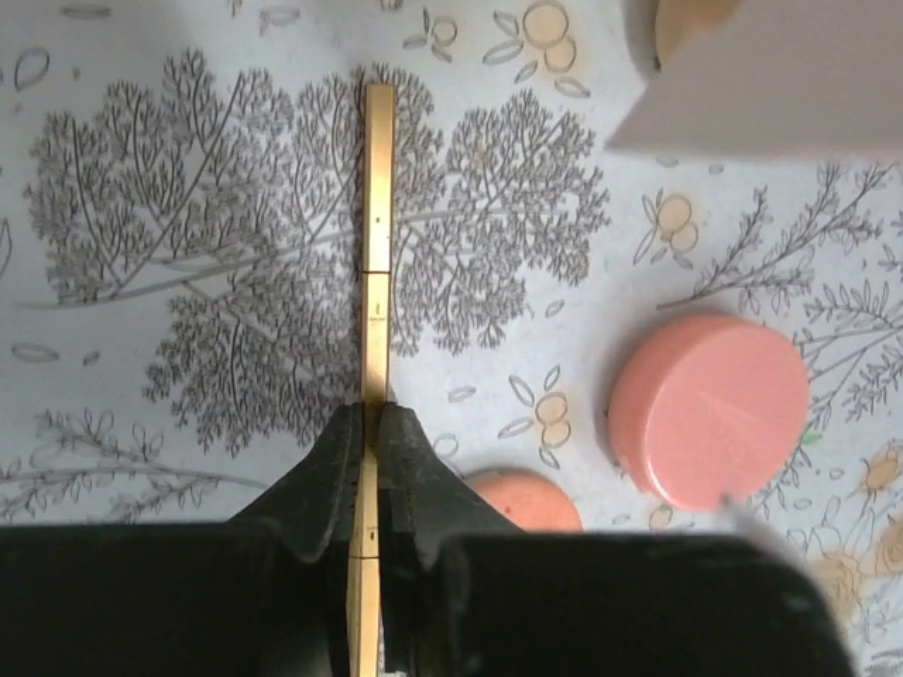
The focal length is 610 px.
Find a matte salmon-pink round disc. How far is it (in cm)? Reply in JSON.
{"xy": [711, 391], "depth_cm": 15.8}
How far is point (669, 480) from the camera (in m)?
0.162
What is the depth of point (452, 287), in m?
0.149
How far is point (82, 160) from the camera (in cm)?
12.1
